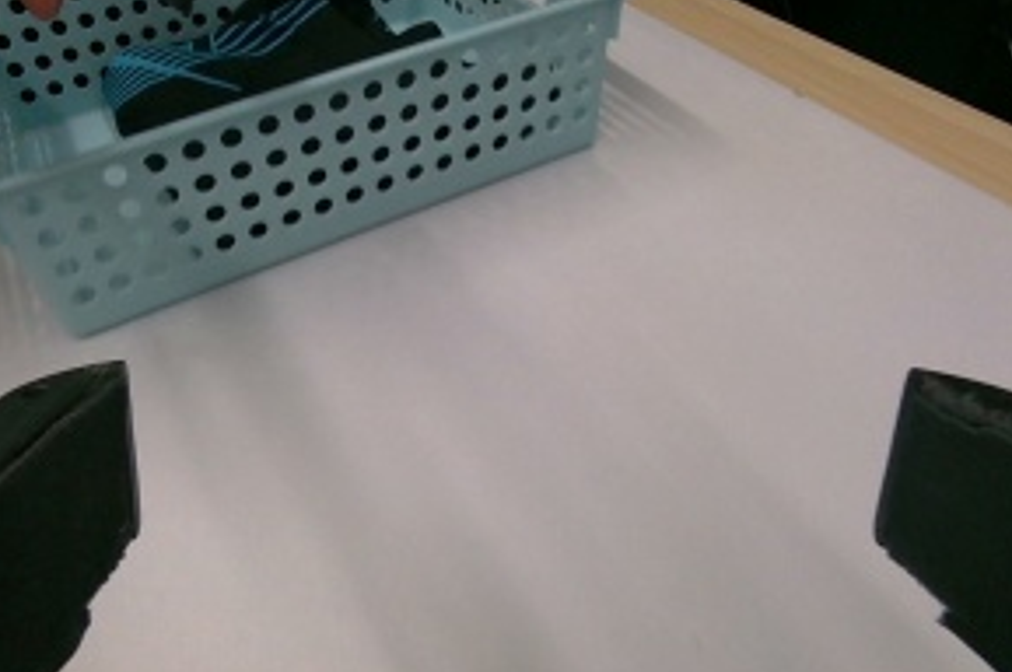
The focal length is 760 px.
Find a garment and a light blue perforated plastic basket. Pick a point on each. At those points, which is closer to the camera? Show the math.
Garment: at (302, 26), depth ≈ 44.3 cm
Light blue perforated plastic basket: at (134, 218), depth ≈ 29.5 cm
Compare the depths: 29.5 < 44.3
Answer: light blue perforated plastic basket
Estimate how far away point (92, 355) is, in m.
0.316
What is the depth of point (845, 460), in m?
0.250
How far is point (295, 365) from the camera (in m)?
0.303
